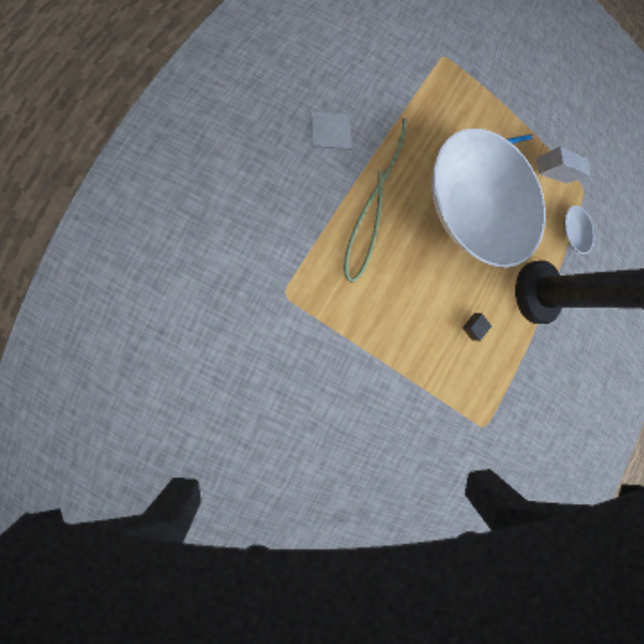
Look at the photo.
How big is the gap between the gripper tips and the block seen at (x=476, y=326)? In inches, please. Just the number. 15.4
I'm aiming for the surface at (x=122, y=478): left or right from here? left
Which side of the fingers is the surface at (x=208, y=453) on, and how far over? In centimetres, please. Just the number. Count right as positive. -11.5
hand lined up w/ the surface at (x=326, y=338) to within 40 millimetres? yes
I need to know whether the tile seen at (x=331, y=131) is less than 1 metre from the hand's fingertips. yes
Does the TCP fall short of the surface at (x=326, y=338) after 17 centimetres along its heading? yes
